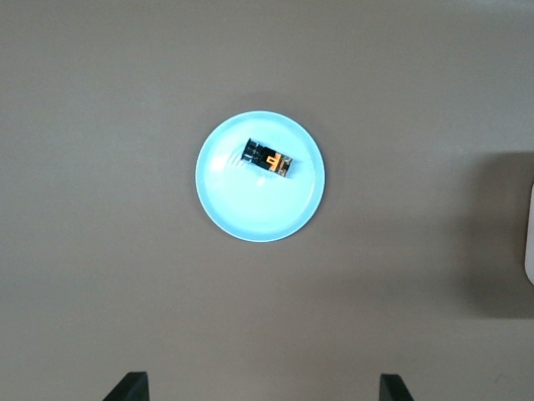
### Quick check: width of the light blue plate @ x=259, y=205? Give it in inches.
roughly 7.3 in

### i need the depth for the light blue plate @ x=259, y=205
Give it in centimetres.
roughly 58.2 cm

